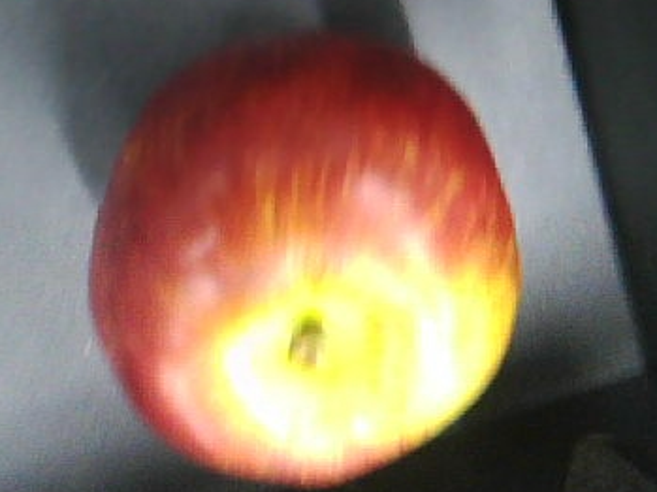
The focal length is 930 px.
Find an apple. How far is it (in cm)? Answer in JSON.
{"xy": [304, 270], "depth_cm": 13.5}
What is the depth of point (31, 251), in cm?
21.8
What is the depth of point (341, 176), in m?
0.132
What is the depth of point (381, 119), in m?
0.134
